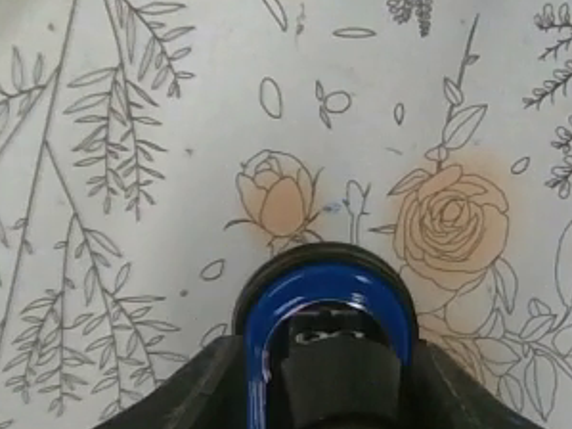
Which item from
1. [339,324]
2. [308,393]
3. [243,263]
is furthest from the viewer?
[243,263]

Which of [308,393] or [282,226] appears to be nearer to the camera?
[308,393]

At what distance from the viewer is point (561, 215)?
167 millimetres

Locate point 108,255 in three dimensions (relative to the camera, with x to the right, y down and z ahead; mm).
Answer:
(-38, 9, 166)

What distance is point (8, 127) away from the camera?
0.159 m

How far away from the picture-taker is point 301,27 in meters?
0.157

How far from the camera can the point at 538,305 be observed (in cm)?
17.1

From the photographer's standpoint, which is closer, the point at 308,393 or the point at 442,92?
the point at 308,393

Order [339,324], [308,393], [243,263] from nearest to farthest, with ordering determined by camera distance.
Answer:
[308,393] < [339,324] < [243,263]

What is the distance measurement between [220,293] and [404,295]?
41mm

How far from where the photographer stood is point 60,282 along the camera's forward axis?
16.7 cm

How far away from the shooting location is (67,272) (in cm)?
16.6

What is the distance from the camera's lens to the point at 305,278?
0.156 m

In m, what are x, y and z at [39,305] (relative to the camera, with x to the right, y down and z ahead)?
(-0.054, 0.020, 0.168)

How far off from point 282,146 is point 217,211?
20 mm

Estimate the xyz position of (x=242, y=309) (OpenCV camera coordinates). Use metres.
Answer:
(-0.009, 0.021, 0.163)

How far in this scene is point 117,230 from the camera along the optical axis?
0.540 feet

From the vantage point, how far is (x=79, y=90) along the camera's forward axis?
0.519 ft

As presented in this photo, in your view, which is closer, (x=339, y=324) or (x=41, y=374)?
(x=339, y=324)

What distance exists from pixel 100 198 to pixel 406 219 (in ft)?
0.218

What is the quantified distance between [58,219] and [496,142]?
0.096 m

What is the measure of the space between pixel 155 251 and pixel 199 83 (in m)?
0.037

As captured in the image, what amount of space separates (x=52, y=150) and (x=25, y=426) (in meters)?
0.065
